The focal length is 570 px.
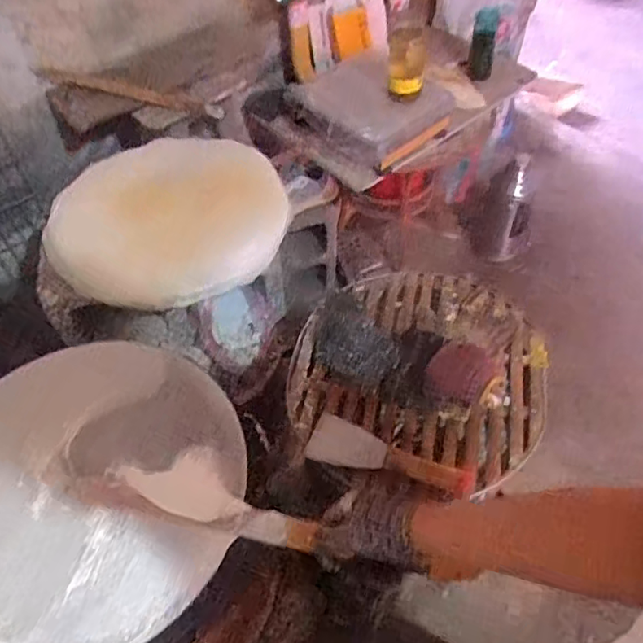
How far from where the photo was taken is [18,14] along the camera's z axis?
1119mm

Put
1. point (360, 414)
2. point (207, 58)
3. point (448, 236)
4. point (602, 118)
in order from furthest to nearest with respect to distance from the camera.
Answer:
point (602, 118) → point (448, 236) → point (207, 58) → point (360, 414)

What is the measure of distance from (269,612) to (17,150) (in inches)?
44.18

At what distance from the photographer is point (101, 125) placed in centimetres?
124.1

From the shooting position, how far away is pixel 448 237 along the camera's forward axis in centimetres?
190.8

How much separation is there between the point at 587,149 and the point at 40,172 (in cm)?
184.1

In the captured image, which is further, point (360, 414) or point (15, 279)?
point (15, 279)

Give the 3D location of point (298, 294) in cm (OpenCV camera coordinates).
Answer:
(-7.1, -8.4, 174.0)

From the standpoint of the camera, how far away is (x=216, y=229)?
3.036ft

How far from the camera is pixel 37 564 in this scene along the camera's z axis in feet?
2.008

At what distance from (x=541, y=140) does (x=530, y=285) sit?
1.680ft

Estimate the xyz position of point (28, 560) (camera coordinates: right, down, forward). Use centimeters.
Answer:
(-31.7, 25.9, 61.5)

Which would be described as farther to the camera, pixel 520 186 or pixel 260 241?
pixel 520 186

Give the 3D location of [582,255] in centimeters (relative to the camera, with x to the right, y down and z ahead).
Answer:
(90.0, -22.6, 195.9)

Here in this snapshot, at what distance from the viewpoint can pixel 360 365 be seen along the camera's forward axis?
85.4cm

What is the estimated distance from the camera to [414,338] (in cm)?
86.7

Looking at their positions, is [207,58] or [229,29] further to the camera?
[229,29]

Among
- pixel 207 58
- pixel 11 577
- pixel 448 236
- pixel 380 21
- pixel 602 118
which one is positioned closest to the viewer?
pixel 11 577

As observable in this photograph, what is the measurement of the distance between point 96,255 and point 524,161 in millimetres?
1266

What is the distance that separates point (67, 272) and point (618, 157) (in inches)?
79.73

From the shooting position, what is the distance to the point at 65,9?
1.161 m

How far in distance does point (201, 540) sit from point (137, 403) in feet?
0.624

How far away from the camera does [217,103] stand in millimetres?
1212
